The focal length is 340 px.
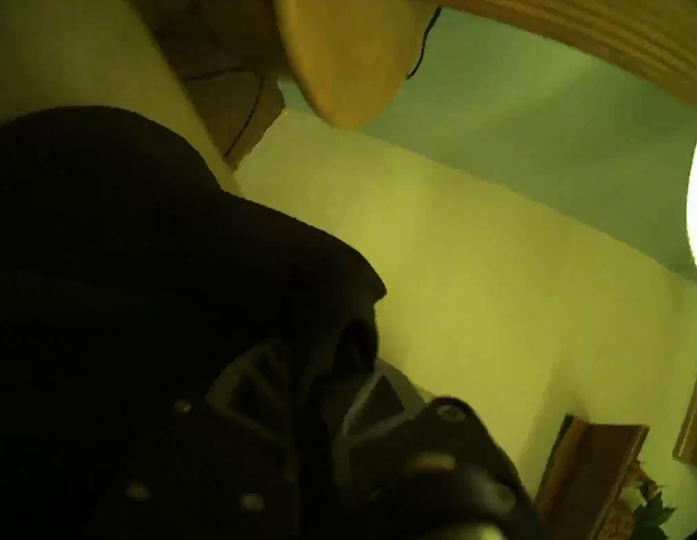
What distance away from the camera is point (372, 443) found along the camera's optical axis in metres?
0.076

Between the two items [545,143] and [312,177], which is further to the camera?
[312,177]

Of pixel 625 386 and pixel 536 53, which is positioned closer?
pixel 536 53

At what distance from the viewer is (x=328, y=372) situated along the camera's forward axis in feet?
0.355

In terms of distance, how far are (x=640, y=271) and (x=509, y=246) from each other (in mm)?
468

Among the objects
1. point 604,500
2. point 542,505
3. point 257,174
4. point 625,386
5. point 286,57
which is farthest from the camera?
point 257,174

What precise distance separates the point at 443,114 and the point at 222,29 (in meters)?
0.847

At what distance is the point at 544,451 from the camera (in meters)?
0.885

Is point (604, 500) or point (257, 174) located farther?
point (257, 174)

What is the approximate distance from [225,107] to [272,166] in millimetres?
284

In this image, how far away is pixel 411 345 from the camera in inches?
39.33

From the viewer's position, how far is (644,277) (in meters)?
1.026

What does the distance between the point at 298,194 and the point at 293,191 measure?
0.026m

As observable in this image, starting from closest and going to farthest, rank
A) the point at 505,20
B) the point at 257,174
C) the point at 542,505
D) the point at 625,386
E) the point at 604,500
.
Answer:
1. the point at 505,20
2. the point at 604,500
3. the point at 542,505
4. the point at 625,386
5. the point at 257,174

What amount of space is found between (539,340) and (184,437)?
1111 mm

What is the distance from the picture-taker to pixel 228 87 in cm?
97.5

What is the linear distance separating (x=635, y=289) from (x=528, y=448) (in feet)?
2.029

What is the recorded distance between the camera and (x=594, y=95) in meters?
0.702

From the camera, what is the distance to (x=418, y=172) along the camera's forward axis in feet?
3.907

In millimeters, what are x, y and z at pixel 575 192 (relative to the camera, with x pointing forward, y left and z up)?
(994, -700, 230)

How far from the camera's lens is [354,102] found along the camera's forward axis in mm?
378

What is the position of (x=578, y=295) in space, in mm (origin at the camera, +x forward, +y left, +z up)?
(1022, -716, -82)

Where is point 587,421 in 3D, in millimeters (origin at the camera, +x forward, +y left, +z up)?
(903, -685, -434)
